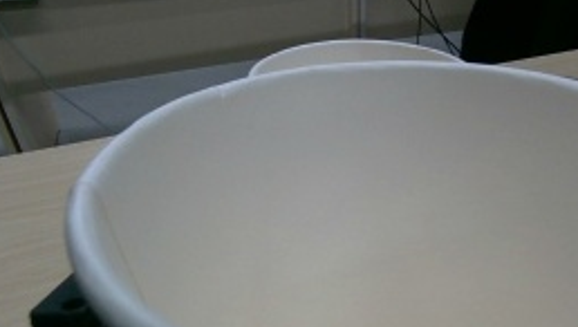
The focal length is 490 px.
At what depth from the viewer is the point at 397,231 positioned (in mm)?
123

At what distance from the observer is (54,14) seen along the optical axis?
146.3 cm

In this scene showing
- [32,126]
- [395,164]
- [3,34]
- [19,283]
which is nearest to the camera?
[395,164]

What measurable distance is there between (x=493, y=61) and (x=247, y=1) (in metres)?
0.789

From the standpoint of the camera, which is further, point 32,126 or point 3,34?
point 32,126

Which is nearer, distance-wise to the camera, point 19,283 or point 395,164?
point 395,164

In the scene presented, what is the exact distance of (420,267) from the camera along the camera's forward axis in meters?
0.123

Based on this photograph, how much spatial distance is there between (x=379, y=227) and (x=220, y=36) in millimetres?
1536

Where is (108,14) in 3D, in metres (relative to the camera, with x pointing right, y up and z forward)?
(-0.513, 0.425, 1.492)

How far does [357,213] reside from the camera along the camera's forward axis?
12.3cm

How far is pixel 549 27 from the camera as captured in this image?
51.97 inches

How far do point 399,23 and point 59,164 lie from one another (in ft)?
4.878

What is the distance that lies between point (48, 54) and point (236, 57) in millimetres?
541

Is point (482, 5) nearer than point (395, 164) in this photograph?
No

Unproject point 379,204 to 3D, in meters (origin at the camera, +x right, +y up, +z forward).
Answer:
(0.023, -0.011, 0.123)

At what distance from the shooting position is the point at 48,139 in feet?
5.876

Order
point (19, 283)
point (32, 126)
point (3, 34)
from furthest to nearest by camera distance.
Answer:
point (32, 126), point (3, 34), point (19, 283)

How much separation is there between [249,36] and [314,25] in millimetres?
217

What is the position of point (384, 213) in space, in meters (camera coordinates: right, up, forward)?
(0.025, -0.013, 0.123)

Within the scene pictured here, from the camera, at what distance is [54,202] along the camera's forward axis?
1.082ft

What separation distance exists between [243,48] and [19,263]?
140.8cm

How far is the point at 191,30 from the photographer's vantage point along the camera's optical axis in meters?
1.560

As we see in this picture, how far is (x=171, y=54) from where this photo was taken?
1.580m
